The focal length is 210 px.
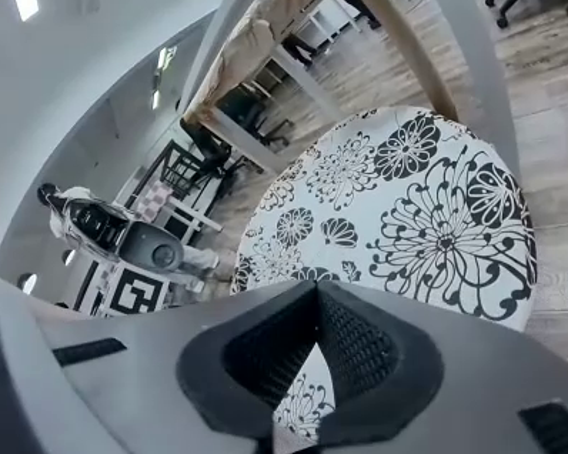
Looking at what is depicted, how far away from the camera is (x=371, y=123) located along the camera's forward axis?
0.27 m

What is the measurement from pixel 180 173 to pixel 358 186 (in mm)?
3288

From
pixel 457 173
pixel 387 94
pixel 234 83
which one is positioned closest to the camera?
pixel 457 173

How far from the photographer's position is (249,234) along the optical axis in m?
0.41

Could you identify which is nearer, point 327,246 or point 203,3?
point 327,246

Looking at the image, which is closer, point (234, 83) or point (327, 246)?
point (327, 246)

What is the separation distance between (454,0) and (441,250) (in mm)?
320

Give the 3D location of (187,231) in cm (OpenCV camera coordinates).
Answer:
(-135.5, 10.2, 302.8)

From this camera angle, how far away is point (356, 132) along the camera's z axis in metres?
0.29

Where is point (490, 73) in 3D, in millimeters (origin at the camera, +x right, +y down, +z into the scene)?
(319, -223, 186)

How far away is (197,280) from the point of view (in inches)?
73.02

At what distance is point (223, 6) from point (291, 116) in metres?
2.31

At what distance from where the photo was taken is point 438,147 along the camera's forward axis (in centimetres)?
17.4

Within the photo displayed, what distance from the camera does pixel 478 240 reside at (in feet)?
0.41

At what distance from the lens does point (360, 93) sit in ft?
4.34

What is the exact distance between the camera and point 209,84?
0.32 metres

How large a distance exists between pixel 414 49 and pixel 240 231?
1.73 metres

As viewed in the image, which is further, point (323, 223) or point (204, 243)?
point (204, 243)

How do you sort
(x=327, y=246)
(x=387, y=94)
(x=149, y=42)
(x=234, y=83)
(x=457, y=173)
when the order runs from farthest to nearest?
1. (x=149, y=42)
2. (x=387, y=94)
3. (x=234, y=83)
4. (x=327, y=246)
5. (x=457, y=173)

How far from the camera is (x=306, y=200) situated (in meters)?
0.35

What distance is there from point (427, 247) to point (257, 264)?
10.81 inches

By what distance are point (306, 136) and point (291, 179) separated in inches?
58.06

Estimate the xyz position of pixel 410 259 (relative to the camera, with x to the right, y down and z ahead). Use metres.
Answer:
(0.110, 0.033, 0.175)
